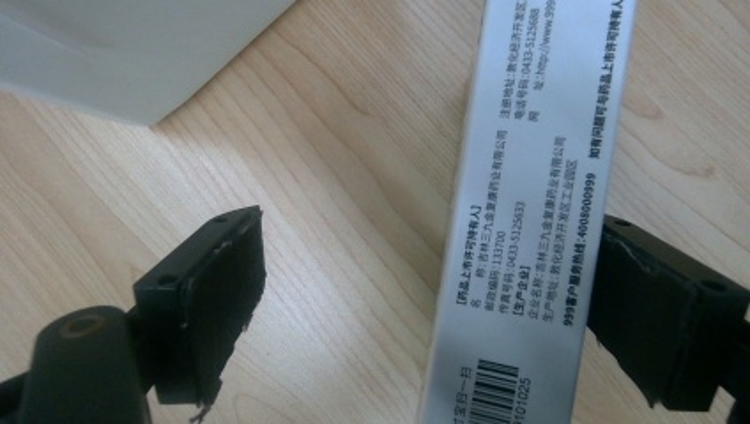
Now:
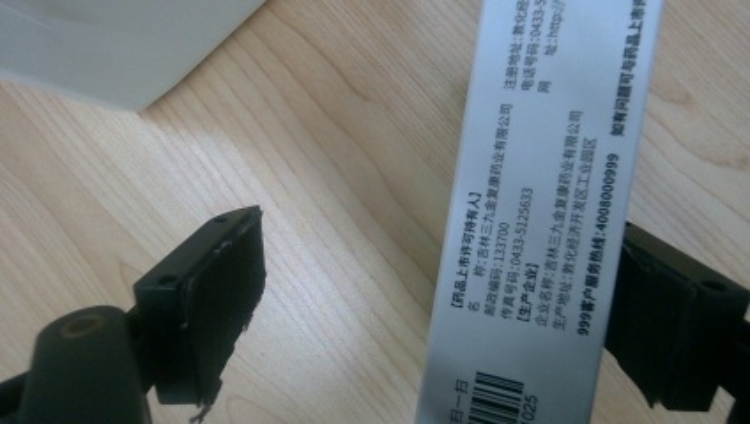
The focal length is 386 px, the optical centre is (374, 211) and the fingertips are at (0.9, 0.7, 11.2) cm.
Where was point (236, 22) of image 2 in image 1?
[244, 41]
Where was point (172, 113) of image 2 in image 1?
[182, 128]
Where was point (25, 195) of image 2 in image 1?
[40, 204]
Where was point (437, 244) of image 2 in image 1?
[434, 249]
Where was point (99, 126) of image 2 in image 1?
[113, 139]
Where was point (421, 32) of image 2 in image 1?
[416, 52]
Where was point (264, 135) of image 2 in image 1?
[269, 147]
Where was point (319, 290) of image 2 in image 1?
[321, 292]
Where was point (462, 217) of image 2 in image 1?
[465, 226]
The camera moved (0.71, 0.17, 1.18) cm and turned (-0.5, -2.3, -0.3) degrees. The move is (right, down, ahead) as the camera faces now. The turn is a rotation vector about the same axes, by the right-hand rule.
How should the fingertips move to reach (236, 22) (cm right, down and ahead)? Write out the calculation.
Match in image 1: (244, 41)
Lens distortion: small
Corrected for the turn = (244, 41) rotated by (0.5, 2.3, 0.3) degrees = (261, 38)
Parallax in x = 261 - 236 = 25 px
Pixels from centre = 261 - 374 = -113 px
Depth = (focal length × move right - pixels from centre × move ahead) / parallax = (386 × 0.71 - (-113) × 1.18) / 25 = (274.06 - (-133.34)) / 25 = 407.4 / 25 = 16.3 cm
Right of the camera = (x - centre x) × depth / focal length = (236 - 374) × 16.3 / 386 = -5.8 cm
Down from the camera = (y - centre y) × depth / focal length = (22 - 211) × 16.3 / 386 = -8.0 cm
Offset = (right, down, depth) - fingertips = (-5.8, -8.0, 16.3) - (0.9, 0.7, 11.2) = (-6.7, -8.7, 5.1) cm
Would the fingertips close on that exact spot? no
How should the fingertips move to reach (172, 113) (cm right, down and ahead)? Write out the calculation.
Match in image 1: (182, 128)
Lens distortion: small
Corrected for the turn = (182, 128) rotated by (0.5, 2.3, 0.3) degrees = (201, 125)
Parallax in x = 201 - 172 = 29 px
Pixels from centre = 201 - 374 = -173 px
Depth = (focal length × move right - pixels from centre × move ahead) / parallax = (386 × 0.71 - (-173) × 1.18) / 29 = (274.06 - (-204.14)) / 29 = 478.2 / 29 = 16.5 cm
Right of the camera = (x - centre x) × depth / focal length = (172 - 374) × 16.5 / 386 = -8.6 cm
Down from the camera = (y - centre y) × depth / focal length = (113 - 211) × 16.5 / 386 = -4.2 cm
Offset = (right, down, depth) - fingertips = (-8.6, -4.2, 16.5) - (0.9, 0.7, 11.2) = (-9.5, -4.9, 5.3) cm
Would the fingertips close on that exact spot? no
